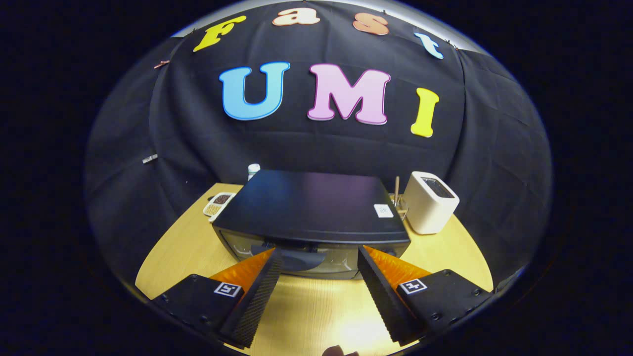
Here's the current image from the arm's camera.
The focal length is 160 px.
Give the depth of the divided tray at (218, 203) relative to the camera. No need to be exact.
roughly 0.52m

How far back from the lens is the white pop-up toaster at (431, 201)? No need to be exact.
roughly 0.38m

Quick one: depth of the surface at (452, 139)? No need to be exact.
roughly 0.74m

What's the distance to the surface at (362, 71) from the camera position? No need to be exact.
roughly 0.55m

